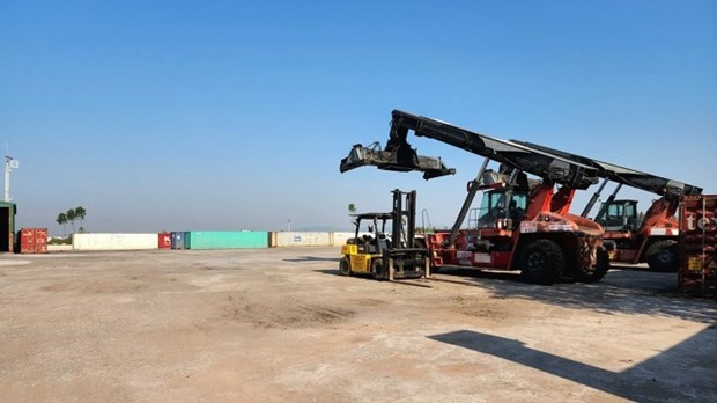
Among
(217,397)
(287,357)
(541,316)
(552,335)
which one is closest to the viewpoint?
(217,397)

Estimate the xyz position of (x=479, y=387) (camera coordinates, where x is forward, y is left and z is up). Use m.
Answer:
(5.58, -1.32, -2.03)

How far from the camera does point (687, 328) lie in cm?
899

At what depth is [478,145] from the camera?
17.6 meters

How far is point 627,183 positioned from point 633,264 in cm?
383

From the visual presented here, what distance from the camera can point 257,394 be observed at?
5.40m

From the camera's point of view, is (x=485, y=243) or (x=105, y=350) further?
(x=485, y=243)

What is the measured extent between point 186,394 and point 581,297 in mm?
10746

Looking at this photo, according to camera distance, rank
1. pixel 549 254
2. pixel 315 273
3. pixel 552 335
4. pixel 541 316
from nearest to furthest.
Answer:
pixel 552 335 < pixel 541 316 < pixel 549 254 < pixel 315 273

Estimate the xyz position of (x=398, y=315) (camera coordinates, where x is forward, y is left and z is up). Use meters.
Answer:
(10.23, -0.80, -2.28)

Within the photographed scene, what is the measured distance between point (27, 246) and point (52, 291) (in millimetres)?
36916

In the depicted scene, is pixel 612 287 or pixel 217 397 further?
pixel 612 287

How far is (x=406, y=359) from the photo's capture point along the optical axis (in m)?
6.75

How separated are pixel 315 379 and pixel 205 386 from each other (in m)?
1.23

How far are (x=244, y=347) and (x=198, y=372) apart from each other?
1321 mm

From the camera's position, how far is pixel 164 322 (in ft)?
31.6

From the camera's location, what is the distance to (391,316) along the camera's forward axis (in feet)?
33.1

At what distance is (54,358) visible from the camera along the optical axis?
6.96 metres

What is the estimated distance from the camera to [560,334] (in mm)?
8359

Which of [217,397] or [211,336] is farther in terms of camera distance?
[211,336]

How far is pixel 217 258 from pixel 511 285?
22332 millimetres

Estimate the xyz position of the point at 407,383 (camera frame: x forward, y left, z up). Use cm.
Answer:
(572, -55, -204)

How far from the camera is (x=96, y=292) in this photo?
1445cm
